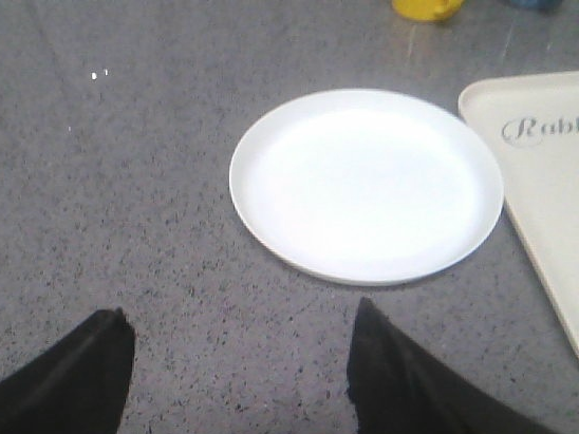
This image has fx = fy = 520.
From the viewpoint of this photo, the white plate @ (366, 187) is 38 cm away.
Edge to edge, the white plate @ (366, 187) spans 18 cm.
